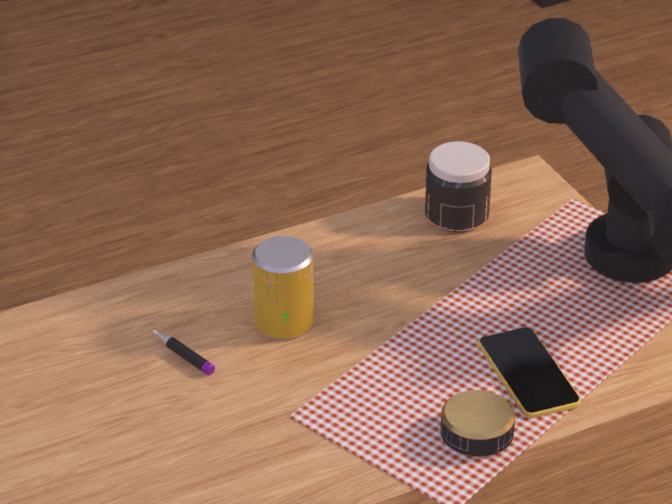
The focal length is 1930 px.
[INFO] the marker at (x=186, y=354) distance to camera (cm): 233
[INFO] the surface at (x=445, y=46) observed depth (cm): 471
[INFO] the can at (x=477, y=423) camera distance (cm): 219
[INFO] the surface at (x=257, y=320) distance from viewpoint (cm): 237
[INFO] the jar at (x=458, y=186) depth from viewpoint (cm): 250
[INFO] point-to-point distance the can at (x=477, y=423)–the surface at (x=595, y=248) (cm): 38
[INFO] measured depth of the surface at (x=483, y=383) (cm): 230
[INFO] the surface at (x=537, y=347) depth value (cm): 234
